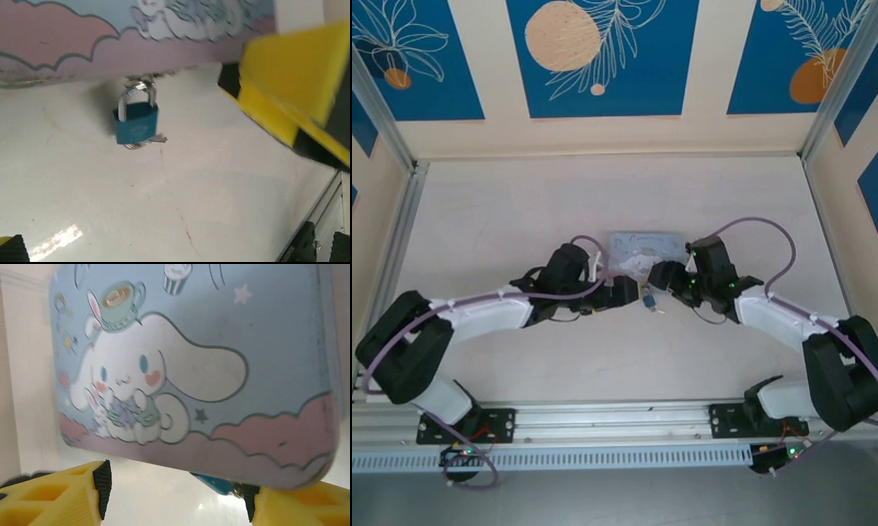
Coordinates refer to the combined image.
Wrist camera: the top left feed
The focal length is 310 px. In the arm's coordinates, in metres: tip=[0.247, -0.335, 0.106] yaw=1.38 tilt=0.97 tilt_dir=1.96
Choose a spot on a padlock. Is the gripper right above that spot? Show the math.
Padlock: at (136, 121)
Spot straight below the gripper: (37, 212)
Offset right in the image ≈ 0.044 m
Offset up in the image ≈ 0.045 m
Image right, in the arm's axes = (cos(yaw), sin(yaw)) = (cos(1.38), sin(1.38)) = (0.190, 0.982)
Image up, in the arm's axes = (-sin(yaw), cos(yaw)) = (-0.982, 0.190)
Move = offset right · image right + offset up · image up = 0.044 · (0.190, 0.982) + 0.045 · (-0.982, 0.190) = (-0.036, 0.052) m
Target = tip + move = (0.247, -0.335) + (-0.036, 0.052) = (0.211, -0.283) m
Distance to move = √((-0.036)² + 0.052²) = 0.063 m
Lined up (within 0.02 m)? 0.063 ≥ 0.02, so no
